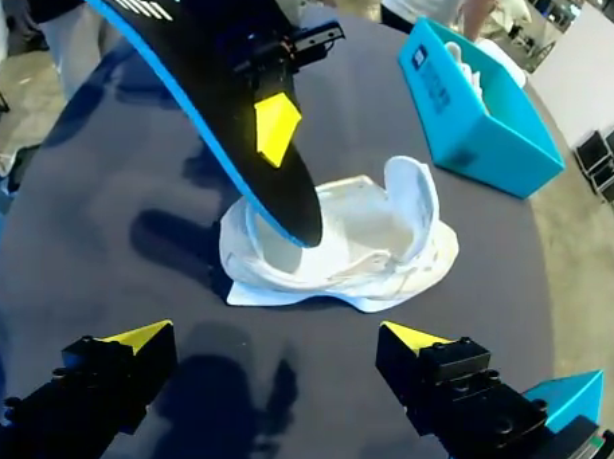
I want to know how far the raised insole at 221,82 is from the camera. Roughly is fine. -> 0.13 meters
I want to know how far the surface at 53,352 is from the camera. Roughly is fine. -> 0.19 meters
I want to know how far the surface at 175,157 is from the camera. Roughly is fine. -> 0.33 meters
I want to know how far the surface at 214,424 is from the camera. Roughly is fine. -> 0.22 meters
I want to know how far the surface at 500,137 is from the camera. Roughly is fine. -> 0.36 meters
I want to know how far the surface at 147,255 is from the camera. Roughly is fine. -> 0.27 meters
